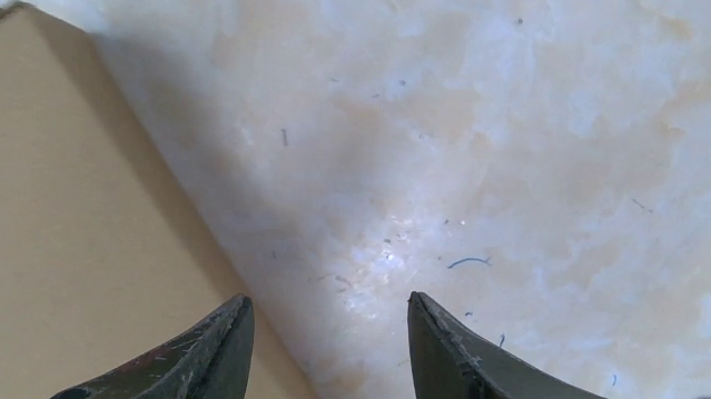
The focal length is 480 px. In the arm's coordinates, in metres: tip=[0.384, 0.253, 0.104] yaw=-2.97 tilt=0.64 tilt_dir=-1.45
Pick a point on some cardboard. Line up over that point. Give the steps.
Cardboard: pixel (49, 261)
Going straight down, the gripper lands at: (326, 242)
Offset right in the picture ≈ -0.094 m
Offset up in the picture ≈ 0.008 m (measured parallel to the ground, though from here the point appears below the landing spot)
Picture right, in the arm's axes = (cos(yaw), sin(yaw)) = (cos(-2.97), sin(-2.97)) = (-0.985, -0.171)
Picture up, in the arm's axes = (-sin(yaw), cos(yaw)) = (0.171, -0.985)
Move = offset right × picture right + offset up × picture up = -0.094 × (-0.985, -0.171) + 0.008 × (0.171, -0.985) = (0.094, 0.008) m
Target = tip + move = (0.384, 0.253) + (0.094, 0.008) = (0.478, 0.261) m
Length of the move = √(0.094² + 0.008²) = 0.094 m
Lined up before the move (within 0.02 m)? 0.094 ≥ 0.02, so no
